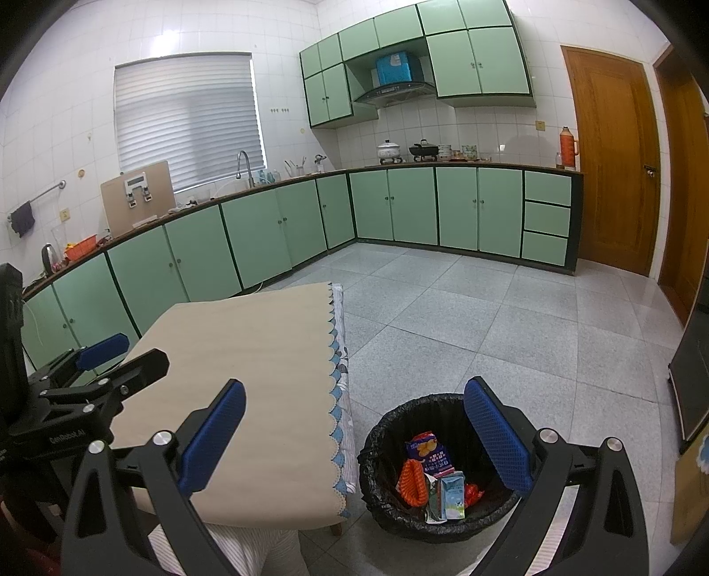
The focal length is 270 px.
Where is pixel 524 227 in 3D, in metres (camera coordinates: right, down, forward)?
(1.284, -0.562, 1.718)

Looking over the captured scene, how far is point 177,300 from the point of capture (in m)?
1.572

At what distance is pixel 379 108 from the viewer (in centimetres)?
247.7

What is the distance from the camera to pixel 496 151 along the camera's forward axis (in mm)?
1994

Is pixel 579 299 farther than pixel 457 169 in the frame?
No

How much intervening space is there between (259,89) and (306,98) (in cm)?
62.8

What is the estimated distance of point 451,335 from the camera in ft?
4.136

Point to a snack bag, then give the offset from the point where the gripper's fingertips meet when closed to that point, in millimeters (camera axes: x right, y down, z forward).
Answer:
(429,452), offset (174, 317, 424)

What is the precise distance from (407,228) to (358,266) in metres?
0.622

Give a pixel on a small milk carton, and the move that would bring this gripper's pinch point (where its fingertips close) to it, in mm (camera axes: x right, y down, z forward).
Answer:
(453, 494), offset (231, 416, 361)

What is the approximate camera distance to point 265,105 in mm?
2172

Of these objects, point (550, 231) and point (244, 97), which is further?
point (244, 97)

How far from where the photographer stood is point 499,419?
83 mm

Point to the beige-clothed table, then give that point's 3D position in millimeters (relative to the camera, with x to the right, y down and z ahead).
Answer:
(248, 368), at (-186, 117, 444)

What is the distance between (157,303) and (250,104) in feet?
6.843

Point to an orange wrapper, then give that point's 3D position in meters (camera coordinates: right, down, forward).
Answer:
[412,483], at (0.126, 0.394, 0.486)

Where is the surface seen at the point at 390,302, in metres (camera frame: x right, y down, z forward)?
(0.217, 0.006, 1.634)

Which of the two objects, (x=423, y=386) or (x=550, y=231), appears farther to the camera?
(x=550, y=231)

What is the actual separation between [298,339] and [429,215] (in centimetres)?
204.1

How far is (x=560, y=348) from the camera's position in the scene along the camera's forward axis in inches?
39.52

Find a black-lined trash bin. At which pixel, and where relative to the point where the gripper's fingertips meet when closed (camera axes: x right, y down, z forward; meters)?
(386, 448), offset (0.066, 0.274, 0.389)

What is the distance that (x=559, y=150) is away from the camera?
62.80 inches
